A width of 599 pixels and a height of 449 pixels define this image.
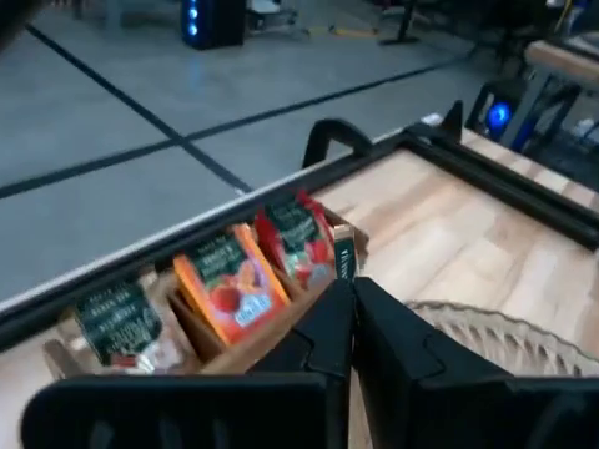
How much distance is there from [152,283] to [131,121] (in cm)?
216.9

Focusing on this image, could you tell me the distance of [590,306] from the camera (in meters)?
0.427

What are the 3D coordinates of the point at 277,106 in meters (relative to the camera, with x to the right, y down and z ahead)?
(-0.141, -0.778, 2.689)

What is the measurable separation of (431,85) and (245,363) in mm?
3701

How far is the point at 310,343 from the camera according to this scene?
69 mm

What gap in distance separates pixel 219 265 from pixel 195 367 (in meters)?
0.072

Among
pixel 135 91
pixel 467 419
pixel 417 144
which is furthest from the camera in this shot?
pixel 135 91

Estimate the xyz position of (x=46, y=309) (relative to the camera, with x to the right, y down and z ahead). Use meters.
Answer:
(-0.186, 0.063, 0.304)

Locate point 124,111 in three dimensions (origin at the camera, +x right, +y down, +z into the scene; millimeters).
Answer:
(-965, -623, 2272)

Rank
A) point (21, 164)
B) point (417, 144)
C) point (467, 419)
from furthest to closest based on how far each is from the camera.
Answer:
point (21, 164)
point (417, 144)
point (467, 419)

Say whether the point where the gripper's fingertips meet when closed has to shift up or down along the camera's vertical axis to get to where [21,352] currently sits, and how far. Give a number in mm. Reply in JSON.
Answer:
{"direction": "down", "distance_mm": 71}

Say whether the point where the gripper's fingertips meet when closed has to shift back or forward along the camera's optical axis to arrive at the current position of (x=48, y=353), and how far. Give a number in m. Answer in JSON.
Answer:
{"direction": "forward", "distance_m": 0.122}

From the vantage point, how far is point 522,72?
3970mm

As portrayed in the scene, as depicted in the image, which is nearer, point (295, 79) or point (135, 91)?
point (135, 91)

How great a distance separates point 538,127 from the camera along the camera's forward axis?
237.2cm

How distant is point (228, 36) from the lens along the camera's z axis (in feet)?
10.939

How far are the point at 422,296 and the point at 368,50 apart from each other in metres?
4.118

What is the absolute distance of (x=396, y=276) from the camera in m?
0.417

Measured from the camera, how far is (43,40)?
2.849 meters

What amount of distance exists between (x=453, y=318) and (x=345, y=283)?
1.029 ft

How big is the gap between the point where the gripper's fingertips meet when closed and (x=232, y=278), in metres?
0.202

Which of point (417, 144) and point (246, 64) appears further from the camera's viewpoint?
point (246, 64)

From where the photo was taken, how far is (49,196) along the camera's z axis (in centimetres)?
163.8

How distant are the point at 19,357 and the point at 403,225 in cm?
39.1

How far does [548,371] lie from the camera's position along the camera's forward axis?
0.345m

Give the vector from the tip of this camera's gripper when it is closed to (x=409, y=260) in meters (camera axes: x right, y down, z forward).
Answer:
(0.107, 0.019, 0.331)

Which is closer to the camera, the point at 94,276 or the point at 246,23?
the point at 94,276
